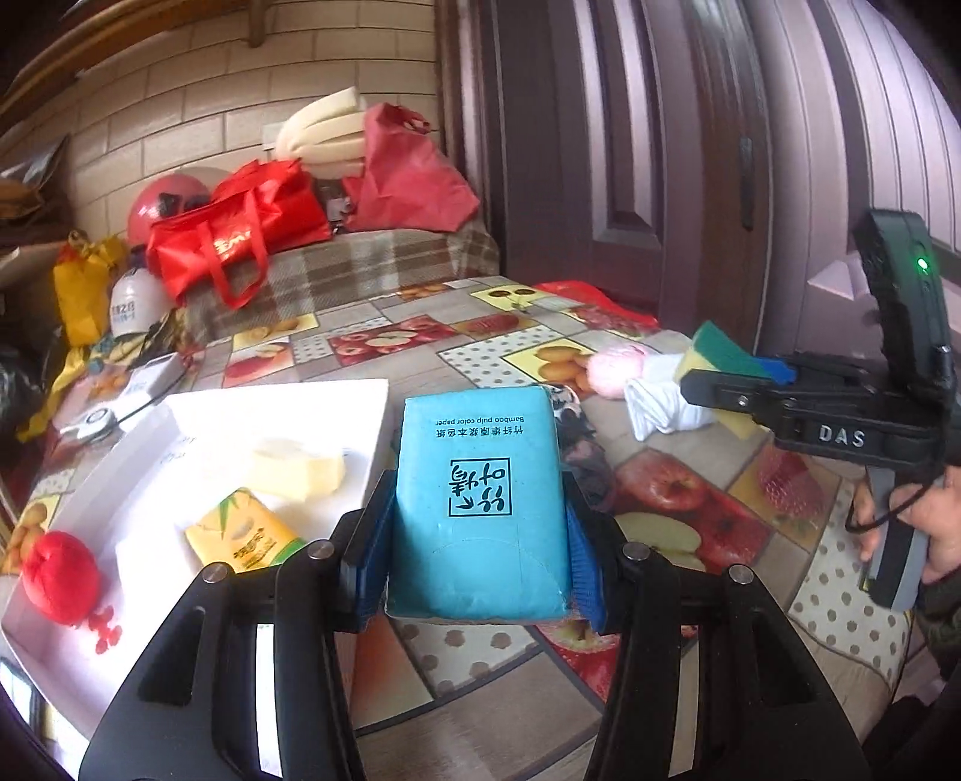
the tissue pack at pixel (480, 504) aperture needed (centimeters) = 4.6
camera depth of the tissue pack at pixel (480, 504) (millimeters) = 97
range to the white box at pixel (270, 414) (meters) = 0.289
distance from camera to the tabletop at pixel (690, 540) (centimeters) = 17.6
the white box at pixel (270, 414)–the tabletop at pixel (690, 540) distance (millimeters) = 331
